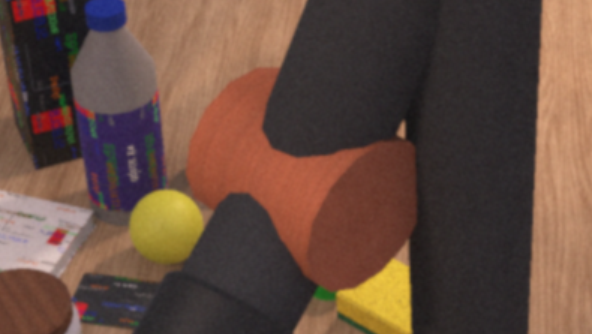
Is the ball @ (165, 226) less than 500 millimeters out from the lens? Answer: No
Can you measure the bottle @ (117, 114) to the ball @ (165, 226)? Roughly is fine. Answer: 92 millimeters
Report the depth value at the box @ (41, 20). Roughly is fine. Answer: 1162 millimeters
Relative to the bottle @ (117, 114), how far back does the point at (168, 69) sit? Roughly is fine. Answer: 242 millimeters
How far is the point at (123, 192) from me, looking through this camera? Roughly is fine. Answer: 1161 millimeters
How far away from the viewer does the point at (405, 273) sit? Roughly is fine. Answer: 1093 millimeters
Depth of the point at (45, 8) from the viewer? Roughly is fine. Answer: 1158 millimeters
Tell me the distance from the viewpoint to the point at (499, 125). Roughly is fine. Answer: 663 millimeters
